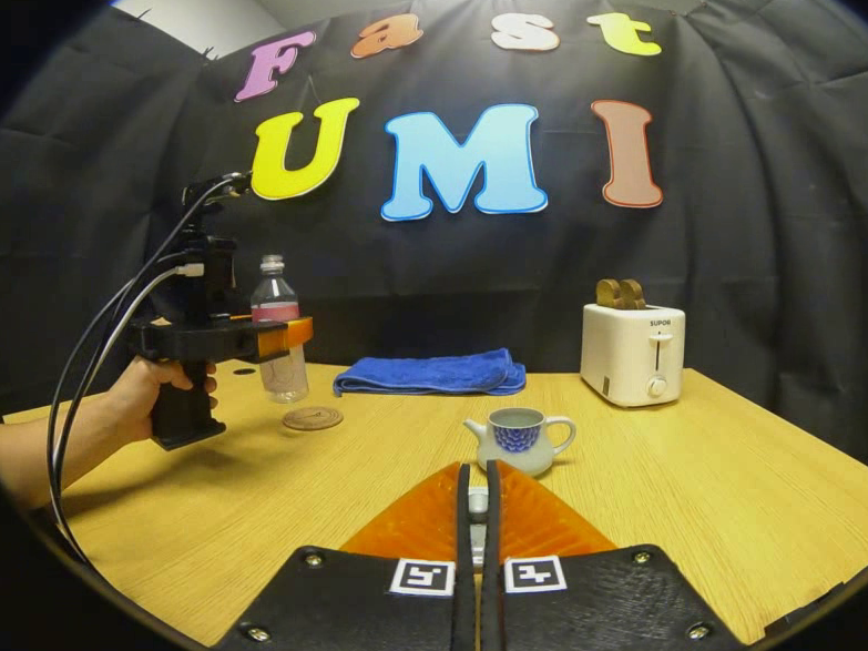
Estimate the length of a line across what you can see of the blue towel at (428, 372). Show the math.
Real size ≈ 34.1 cm
Edges: (341, 373), (524, 371)
Size in pixels = √((524 − 341)² + (373 − 371)²) = 183 px
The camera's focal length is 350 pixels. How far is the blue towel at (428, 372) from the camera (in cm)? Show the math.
Depth = focal length × real size / size in pixels = 350 × 34.1 / 183 = 65.2 cm
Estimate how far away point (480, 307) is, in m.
0.72
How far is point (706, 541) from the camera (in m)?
0.17
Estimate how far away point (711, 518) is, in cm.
19.5
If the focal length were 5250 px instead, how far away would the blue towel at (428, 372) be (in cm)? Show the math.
Depth = focal length × real size / size in pixels = 5250 × 34.1 / 183 = 978.3 cm
